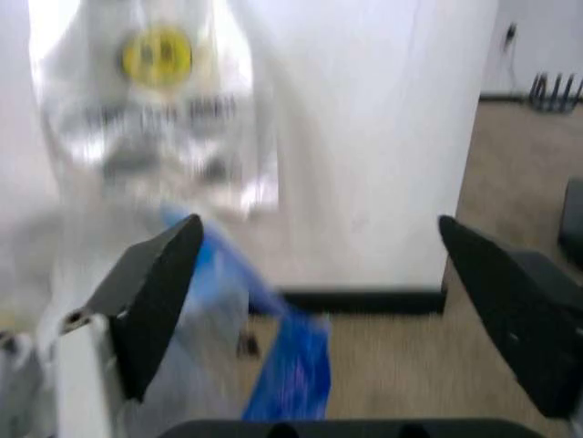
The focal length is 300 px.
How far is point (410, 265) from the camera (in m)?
0.56
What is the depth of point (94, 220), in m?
0.45
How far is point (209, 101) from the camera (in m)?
0.40
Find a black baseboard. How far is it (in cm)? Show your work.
Location: (314, 300)
Opposite edges: (287, 300), (444, 301)
Apparent span = √((444 - 287)² + (301 - 300)²) = 157 px
Real span ≈ 31.0 cm
Depth = focal length × real span / apparent span = 300 × 31.0 / 157 = 59.2 cm
